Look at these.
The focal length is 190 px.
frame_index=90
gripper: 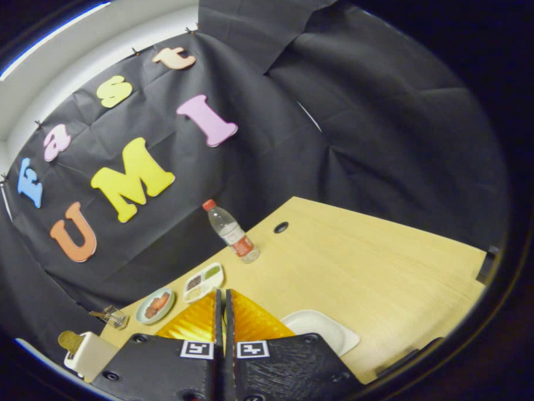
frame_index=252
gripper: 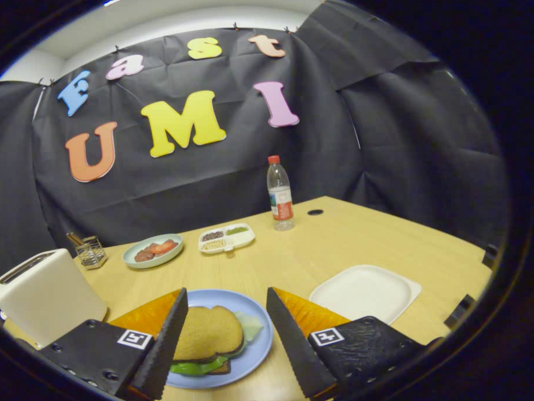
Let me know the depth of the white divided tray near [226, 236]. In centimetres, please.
Approx. 52.1 centimetres.
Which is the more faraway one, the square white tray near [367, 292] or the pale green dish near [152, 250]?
The pale green dish.
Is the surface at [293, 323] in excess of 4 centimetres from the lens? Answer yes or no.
Yes.
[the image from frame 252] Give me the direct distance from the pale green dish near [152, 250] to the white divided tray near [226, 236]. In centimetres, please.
Approx. 23.2 centimetres.
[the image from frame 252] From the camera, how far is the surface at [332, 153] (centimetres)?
Approx. 95.6 centimetres.
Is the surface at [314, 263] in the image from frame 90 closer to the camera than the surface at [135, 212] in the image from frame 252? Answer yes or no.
Yes.
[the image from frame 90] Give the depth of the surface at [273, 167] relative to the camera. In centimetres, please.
Approx. 88.8 centimetres.
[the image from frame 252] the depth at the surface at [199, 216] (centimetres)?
Approx. 78.3 centimetres.
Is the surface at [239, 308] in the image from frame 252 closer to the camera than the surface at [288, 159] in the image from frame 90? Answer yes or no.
Yes.
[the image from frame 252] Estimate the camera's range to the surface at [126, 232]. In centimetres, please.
Approx. 66.6 centimetres.
